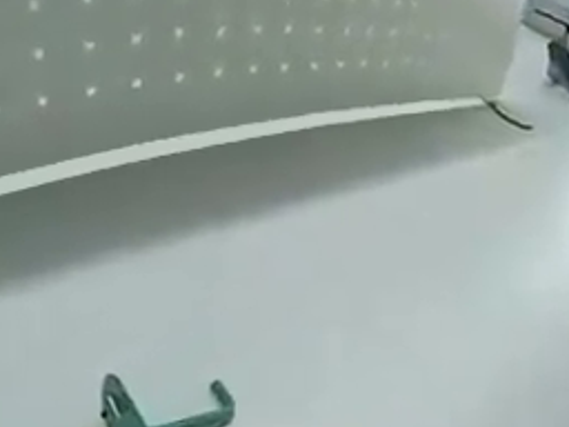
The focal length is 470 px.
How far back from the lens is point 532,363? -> ~19.6 cm
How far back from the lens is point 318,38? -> ~30.8 cm
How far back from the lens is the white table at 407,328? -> ~20.0 cm
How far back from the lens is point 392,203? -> ~28.2 cm
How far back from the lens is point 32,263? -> ~18.6 cm
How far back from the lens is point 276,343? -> ~17.9 cm
